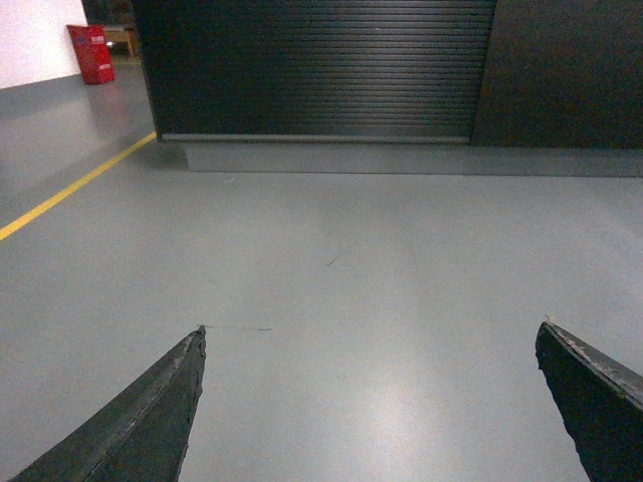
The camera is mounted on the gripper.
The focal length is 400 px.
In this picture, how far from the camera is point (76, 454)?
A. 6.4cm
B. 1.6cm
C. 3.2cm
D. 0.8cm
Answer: A
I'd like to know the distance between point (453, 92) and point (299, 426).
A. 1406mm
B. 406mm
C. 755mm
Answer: A
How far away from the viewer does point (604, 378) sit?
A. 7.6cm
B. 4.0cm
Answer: A
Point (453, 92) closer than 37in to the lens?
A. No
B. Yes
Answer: A
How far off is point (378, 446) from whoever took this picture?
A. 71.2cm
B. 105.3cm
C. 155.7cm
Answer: A
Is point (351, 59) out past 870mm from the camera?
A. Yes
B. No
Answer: A
